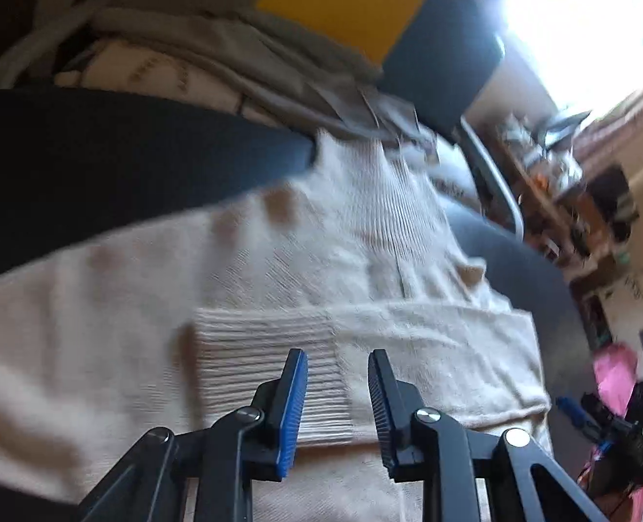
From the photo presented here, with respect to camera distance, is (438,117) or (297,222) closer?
(297,222)

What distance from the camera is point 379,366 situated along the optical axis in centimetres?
10.2

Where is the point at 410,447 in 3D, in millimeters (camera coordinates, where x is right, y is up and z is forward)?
(24, -51, 68)

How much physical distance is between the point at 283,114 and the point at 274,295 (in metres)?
0.46

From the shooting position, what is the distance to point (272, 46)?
0.55 m

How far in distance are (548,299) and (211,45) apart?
95.0 centimetres

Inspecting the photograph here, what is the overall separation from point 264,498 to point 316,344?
0.376 feet

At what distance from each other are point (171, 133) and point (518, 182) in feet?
4.59

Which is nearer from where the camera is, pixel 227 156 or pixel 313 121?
pixel 227 156

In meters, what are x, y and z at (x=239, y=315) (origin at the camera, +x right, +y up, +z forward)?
(-0.055, -0.036, 0.194)

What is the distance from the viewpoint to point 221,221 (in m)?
0.23

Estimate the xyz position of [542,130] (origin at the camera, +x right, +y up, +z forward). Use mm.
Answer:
(1232, 766, 1243)

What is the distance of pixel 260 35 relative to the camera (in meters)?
0.54

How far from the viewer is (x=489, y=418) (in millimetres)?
243

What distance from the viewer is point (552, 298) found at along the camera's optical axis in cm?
58.5

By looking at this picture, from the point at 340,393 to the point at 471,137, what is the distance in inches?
41.77

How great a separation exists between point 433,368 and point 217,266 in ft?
0.66

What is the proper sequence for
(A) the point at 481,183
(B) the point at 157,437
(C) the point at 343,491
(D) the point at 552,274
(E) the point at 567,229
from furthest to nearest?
1. (E) the point at 567,229
2. (A) the point at 481,183
3. (D) the point at 552,274
4. (C) the point at 343,491
5. (B) the point at 157,437

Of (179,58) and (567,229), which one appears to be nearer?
(179,58)

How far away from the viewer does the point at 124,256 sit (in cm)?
17.7

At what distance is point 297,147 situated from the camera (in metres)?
0.34

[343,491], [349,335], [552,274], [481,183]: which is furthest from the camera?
[481,183]

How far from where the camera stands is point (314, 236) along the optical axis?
0.26 m
